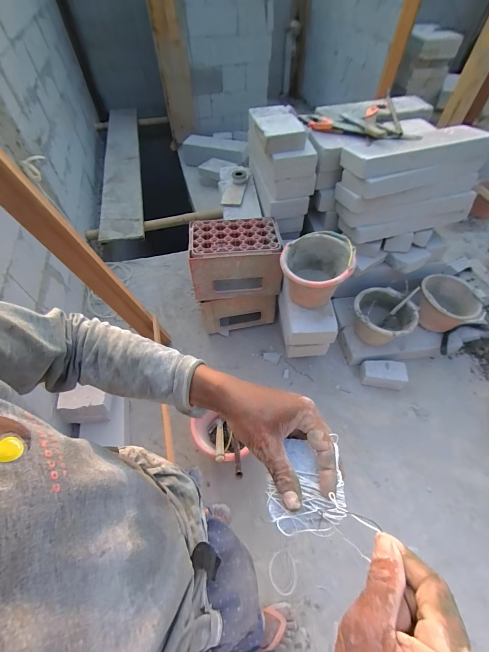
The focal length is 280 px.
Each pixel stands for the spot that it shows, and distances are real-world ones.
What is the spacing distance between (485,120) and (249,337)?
2.262 metres

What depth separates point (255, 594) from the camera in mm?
656

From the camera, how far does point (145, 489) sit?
33.5cm

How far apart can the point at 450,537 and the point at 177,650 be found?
4.307 feet

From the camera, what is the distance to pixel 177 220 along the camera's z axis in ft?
7.666

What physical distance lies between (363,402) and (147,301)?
1.478 metres

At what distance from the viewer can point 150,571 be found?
282 mm

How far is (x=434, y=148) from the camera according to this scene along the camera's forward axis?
120.7cm

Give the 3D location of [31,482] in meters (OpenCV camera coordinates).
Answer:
(-0.139, 0.102, 0.185)

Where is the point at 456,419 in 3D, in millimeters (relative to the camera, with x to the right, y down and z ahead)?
(1052, 462, 1406)

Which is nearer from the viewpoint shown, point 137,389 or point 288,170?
point 137,389

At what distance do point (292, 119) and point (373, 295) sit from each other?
95.7 cm

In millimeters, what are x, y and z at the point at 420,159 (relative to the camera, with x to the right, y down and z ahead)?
(747, -708, 1205)

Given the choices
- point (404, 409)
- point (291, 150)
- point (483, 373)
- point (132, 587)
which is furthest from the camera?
point (483, 373)

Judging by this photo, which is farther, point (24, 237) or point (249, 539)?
point (24, 237)

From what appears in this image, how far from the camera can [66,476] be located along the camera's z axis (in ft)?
0.699

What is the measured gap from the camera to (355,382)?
4.975 feet

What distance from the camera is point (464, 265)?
1.996 m

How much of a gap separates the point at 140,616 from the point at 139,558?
0.042 meters

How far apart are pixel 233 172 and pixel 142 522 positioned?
181.9 cm

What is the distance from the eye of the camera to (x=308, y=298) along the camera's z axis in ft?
3.948

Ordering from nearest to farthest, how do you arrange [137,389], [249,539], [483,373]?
1. [137,389]
2. [249,539]
3. [483,373]

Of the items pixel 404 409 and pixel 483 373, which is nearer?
pixel 404 409
